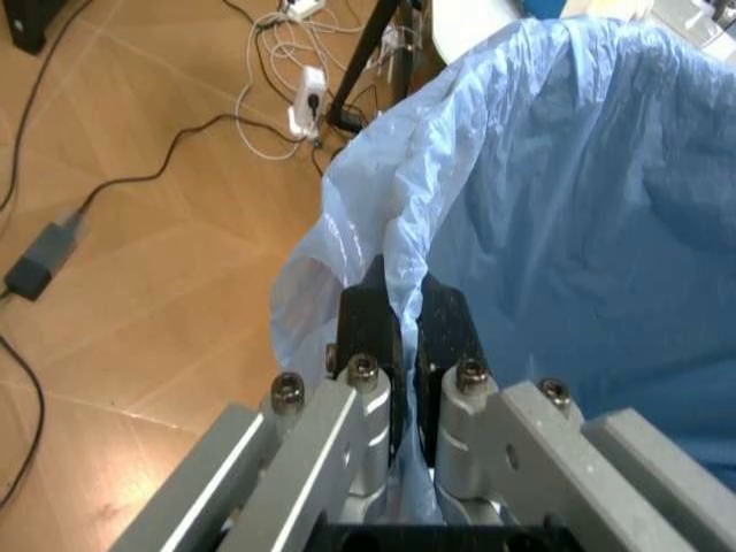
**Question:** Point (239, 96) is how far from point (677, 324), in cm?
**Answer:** The distance is about 127 cm.

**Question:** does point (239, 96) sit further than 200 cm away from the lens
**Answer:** no

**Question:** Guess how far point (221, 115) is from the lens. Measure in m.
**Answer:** 1.15 m.

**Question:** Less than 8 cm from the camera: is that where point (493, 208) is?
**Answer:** no

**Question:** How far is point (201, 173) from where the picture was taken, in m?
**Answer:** Roughly 1.04 m.

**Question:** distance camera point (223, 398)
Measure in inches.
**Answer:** Estimated at 33 in.

